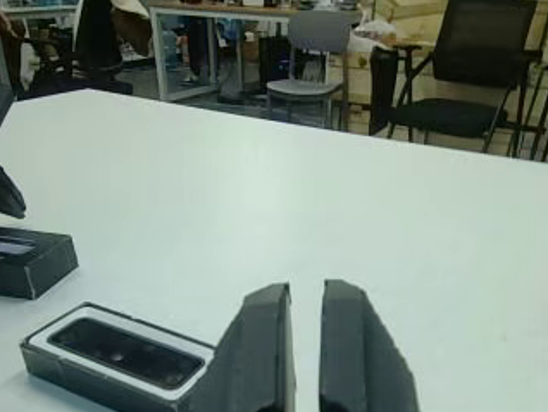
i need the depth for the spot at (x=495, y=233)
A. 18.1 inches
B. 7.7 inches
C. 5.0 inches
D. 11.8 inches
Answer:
A. 18.1 inches
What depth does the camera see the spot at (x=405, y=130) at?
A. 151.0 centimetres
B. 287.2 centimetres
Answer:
B. 287.2 centimetres
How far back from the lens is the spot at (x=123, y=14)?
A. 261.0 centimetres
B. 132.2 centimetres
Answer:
A. 261.0 centimetres
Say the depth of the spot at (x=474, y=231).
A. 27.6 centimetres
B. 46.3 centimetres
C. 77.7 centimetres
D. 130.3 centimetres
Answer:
B. 46.3 centimetres
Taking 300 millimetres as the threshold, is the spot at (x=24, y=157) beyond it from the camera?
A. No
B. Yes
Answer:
B. Yes
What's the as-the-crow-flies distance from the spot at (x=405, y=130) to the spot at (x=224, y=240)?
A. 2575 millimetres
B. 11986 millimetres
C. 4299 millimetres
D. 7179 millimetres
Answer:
A. 2575 millimetres
